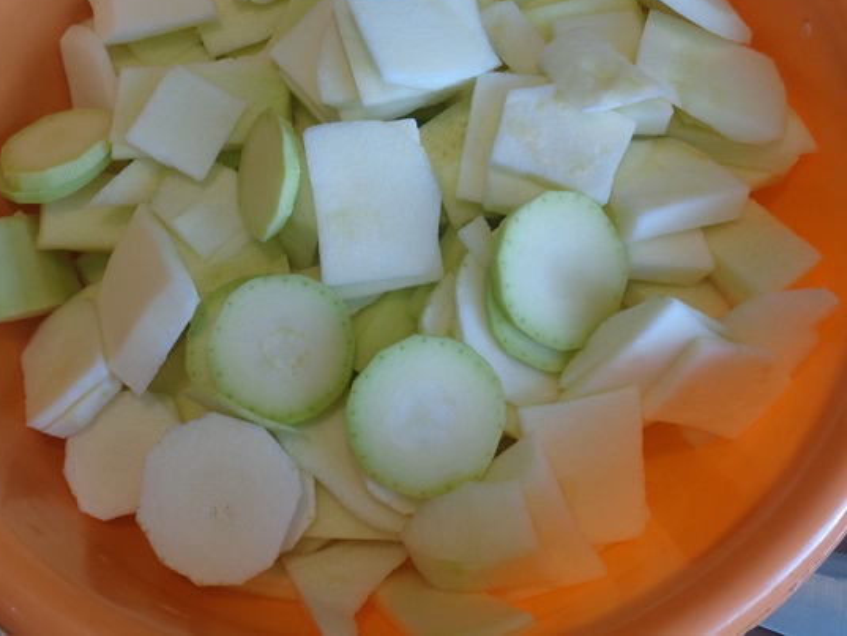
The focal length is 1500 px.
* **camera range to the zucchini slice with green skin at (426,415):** 47 cm
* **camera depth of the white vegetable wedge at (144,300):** 48 cm
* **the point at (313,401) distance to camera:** 48 cm
